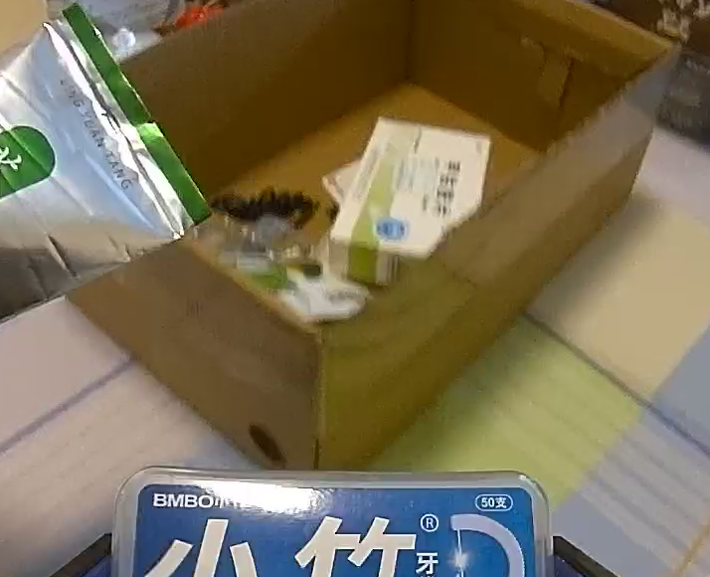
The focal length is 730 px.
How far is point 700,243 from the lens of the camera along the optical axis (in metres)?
0.476

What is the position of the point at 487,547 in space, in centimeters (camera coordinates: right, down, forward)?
(2.2, 4.2, 11.7)

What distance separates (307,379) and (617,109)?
0.225 metres

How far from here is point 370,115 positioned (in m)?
0.547

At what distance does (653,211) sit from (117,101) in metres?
0.409

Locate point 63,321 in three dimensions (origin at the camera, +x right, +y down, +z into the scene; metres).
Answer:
(-0.162, 0.016, 0.398)

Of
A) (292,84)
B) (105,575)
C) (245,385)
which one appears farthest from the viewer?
(292,84)

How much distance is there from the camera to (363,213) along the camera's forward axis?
37.4 centimetres

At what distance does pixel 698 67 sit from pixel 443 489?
49.7cm

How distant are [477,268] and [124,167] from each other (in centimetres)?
17.6

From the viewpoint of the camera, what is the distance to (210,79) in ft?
1.377

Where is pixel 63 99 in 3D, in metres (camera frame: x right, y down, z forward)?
(-0.075, -0.051, 0.183)

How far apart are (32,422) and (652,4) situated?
498 mm

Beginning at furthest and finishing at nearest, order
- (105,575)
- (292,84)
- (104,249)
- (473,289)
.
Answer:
(292,84)
(473,289)
(104,249)
(105,575)

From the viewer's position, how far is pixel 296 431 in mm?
282

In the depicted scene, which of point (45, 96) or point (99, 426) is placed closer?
point (45, 96)

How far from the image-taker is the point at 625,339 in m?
0.412

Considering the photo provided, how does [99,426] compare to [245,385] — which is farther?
[99,426]

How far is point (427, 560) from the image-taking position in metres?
0.115

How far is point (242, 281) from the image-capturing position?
25.1 centimetres

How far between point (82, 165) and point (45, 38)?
0.147 ft

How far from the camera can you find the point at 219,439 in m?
0.350

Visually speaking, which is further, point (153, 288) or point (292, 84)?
point (292, 84)
